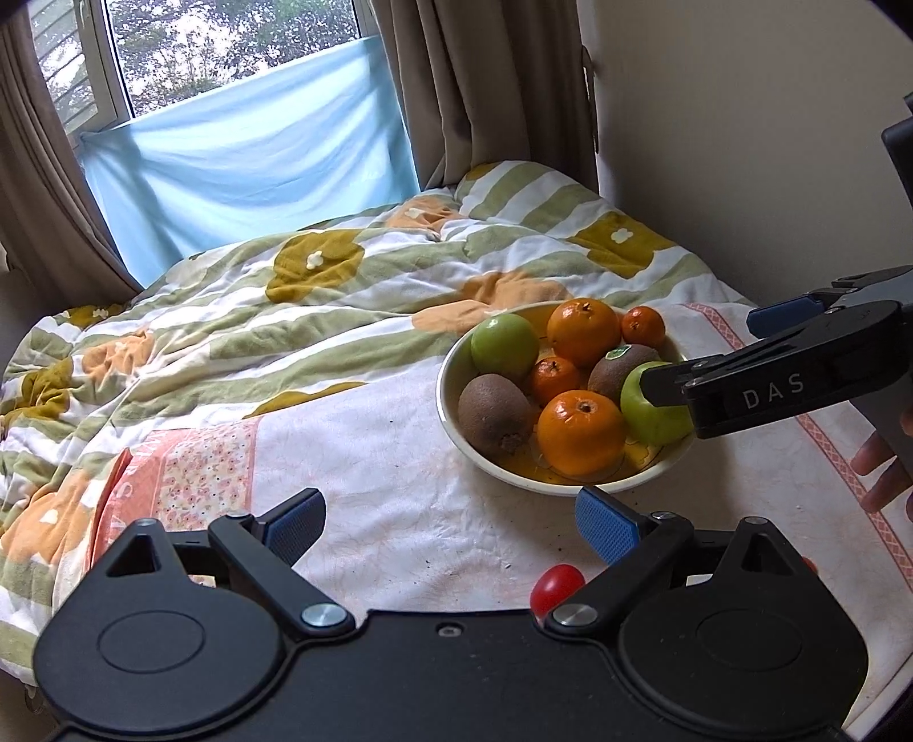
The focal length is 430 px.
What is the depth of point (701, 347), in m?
0.35
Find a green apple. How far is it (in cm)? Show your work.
Pixel: (505, 341)
Edge pixels: (471, 338), (538, 353)
Apparent size = √((538 − 471)² + (353 − 338)²) = 69 px
True size ≈ 5.3 cm
Depth = focal length × true size ÷ apparent size = 430 × 5.3 ÷ 69 = 33.0 cm
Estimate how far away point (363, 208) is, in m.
1.38
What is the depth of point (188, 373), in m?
0.75
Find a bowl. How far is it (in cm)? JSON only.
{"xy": [642, 464], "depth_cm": 25.5}
